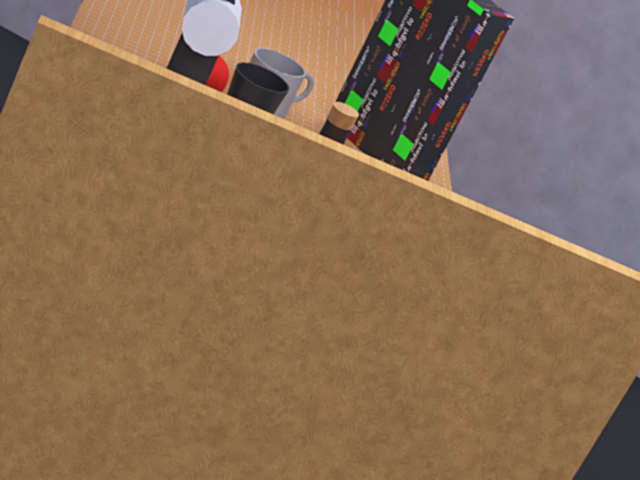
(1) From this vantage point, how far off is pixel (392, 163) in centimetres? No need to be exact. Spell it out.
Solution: two hundred sixty centimetres
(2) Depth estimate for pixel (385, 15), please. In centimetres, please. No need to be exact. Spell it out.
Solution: two hundred sixty-one centimetres
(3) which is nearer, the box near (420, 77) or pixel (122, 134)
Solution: pixel (122, 134)
